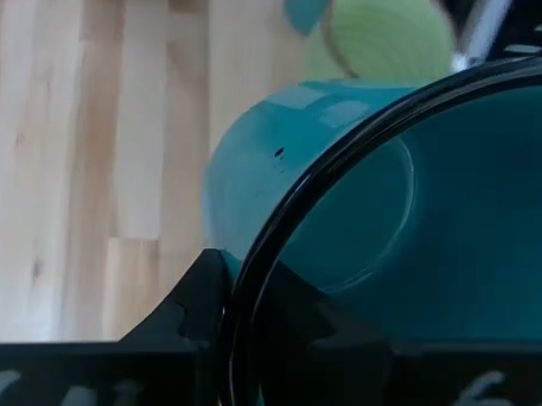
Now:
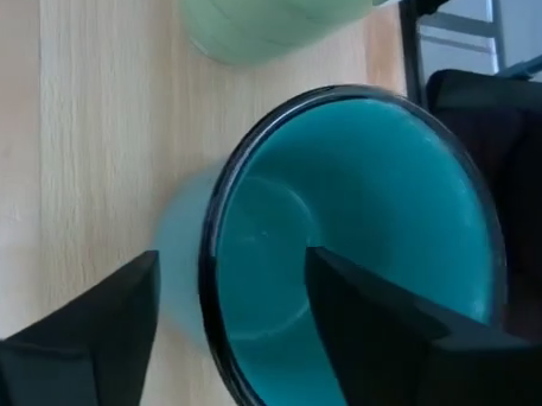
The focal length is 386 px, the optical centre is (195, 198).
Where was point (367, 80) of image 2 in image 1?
hidden
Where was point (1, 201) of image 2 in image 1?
[175, 225]
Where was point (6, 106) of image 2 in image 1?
[180, 170]
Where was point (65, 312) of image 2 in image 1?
on the gripper
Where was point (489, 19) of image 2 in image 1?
out of view
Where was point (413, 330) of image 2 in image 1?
on the gripper
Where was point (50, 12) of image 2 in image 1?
[206, 116]
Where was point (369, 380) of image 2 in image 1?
on the gripper
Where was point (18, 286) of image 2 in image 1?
hidden
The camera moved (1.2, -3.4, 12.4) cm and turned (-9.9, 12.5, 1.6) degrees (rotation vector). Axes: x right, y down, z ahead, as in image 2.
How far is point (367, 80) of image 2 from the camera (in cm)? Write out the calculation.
Same point in image 1: hidden, so can't triangulate
Depth: about 27.8 cm
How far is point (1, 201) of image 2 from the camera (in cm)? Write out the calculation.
Same point in image 1: (175, 225)
Lens distortion: small
Without the rotation = (175, 225) rotated by (9.9, -12.5, -1.6) degrees = (88, 159)
Parallax in x = 88 - 1 = 87 px
Pixels from centre = 88 - 195 = -107 px
Depth = (focal length * move right - pixels from centre * move ahead) / parallax = (386 * 1.2 - (-107) * 12.4) / 87 = (463.2 - (-1326.8)) / 87 = 1790 / 87 = 20.6 cm
